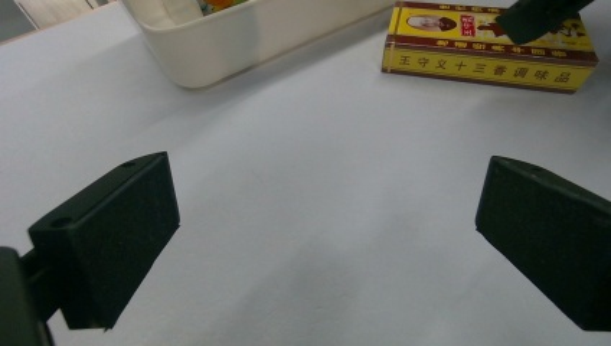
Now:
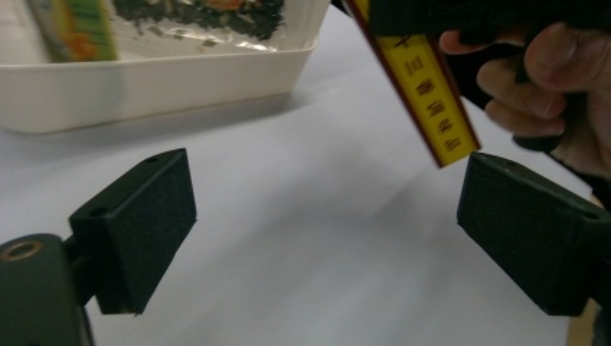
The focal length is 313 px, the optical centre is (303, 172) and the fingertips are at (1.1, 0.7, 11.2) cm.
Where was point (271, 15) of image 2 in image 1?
out of view
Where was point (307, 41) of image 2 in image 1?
out of view
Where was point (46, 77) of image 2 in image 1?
[203, 30]
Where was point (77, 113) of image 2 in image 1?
[227, 62]
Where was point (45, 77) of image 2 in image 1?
[202, 30]
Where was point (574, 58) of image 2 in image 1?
out of view
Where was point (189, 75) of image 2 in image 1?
[307, 2]
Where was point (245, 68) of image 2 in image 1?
out of view
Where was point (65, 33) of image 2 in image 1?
out of view
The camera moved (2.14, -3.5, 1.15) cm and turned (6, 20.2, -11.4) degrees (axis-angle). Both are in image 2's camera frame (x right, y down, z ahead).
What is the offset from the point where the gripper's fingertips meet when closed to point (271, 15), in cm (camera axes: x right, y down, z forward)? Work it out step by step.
In image 1: out of view, so can't triangulate
Depth: about 25.2 cm
Right of the camera: about -2.6 cm
Down from the camera: about -12.8 cm
From the fingertips = (right, down, depth) - fingertips = (-2.6, -12.8, 25.2) - (1.1, 0.7, 11.2) = (-3.7, -13.5, 14.0) cm
Between the fingers? no
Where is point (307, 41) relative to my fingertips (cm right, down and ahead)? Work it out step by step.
In image 1: out of view, so can't triangulate
Depth: about 27.0 cm
Right of the camera = (x - centre x) * depth / focal length = (307 - 303) * 27.0 / 313 = 0.3 cm
Down from the camera = (y - centre y) * depth / focal length = (41 - 172) * 27.0 / 313 = -11.3 cm
From the fingertips = (right, down, depth) - fingertips = (0.3, -11.3, 27.0) - (1.1, 0.7, 11.2) = (-0.8, -12.0, 15.8) cm
Between the fingers? no
